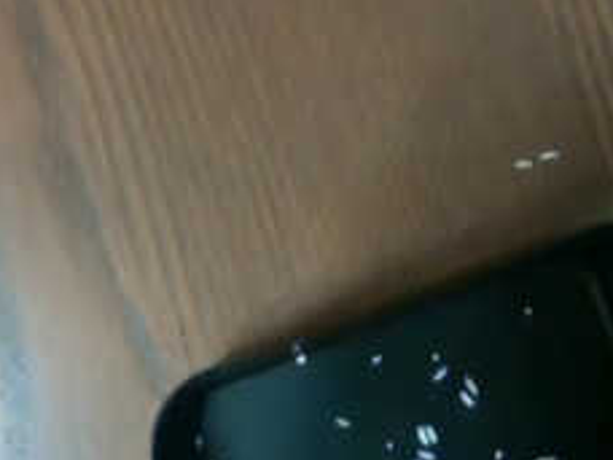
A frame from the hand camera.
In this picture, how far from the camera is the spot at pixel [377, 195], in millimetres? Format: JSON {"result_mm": 332}
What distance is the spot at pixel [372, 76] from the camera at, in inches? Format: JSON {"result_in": 13.3}
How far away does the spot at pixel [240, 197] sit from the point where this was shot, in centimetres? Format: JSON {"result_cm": 32.2}
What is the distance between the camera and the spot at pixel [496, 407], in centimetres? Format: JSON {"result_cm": 32.4}
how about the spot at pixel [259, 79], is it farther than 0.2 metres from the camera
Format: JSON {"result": true}
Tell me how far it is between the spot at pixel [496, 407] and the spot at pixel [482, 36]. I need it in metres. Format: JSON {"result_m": 0.141}
